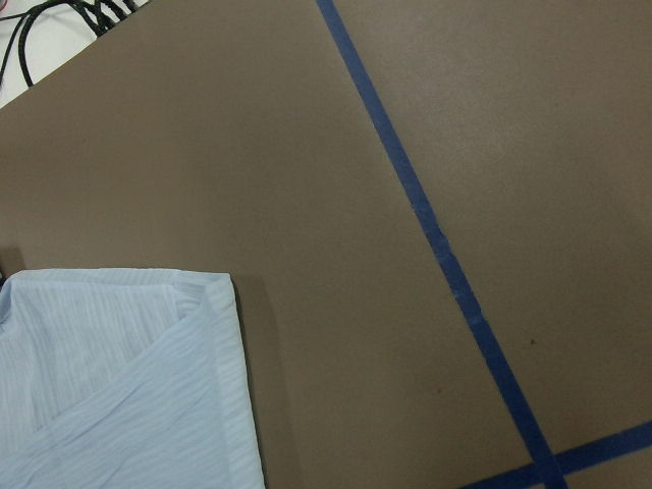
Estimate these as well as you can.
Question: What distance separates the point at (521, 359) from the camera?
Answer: Approx. 24.3 cm.

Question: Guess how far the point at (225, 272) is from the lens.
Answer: Approx. 31.0 cm.

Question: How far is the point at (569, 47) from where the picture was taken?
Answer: Approx. 26.3 cm.

